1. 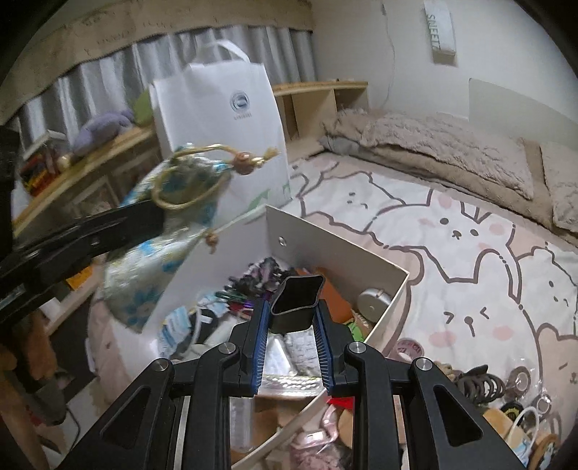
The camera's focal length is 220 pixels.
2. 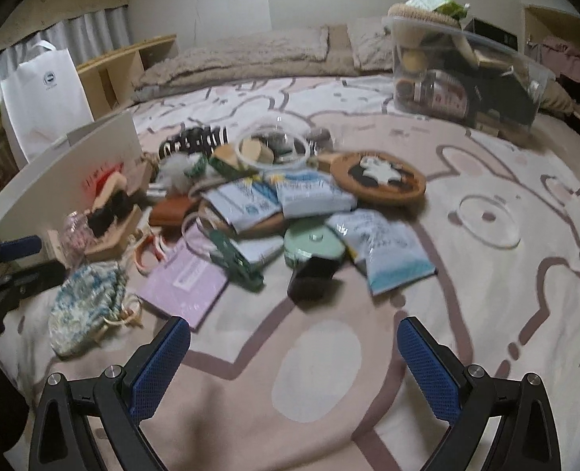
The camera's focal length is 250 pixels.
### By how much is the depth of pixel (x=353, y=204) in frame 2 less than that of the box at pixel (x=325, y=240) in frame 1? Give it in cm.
11.7cm

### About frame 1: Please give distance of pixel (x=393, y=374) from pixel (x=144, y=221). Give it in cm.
12.6cm

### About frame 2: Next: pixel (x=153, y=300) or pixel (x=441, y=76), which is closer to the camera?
pixel (x=153, y=300)

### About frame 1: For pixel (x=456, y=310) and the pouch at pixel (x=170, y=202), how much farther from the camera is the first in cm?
18.6cm

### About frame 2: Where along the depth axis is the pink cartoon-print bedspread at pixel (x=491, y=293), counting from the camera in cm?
13.5cm

